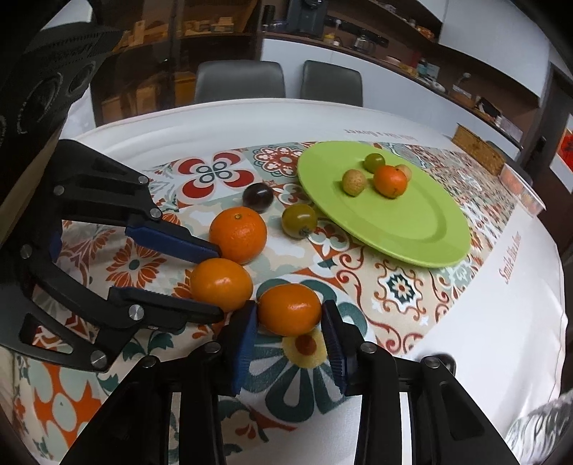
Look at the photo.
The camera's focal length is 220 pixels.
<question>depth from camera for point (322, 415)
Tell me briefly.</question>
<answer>Maybe 0.095m.</answer>
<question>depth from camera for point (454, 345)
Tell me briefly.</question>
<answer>Maybe 0.128m.</answer>
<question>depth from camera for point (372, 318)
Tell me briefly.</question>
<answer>Maybe 0.139m.</answer>
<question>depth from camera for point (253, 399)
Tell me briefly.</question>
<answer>Maybe 0.097m.</answer>
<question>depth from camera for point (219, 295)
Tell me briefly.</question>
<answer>Maybe 0.111m.</answer>
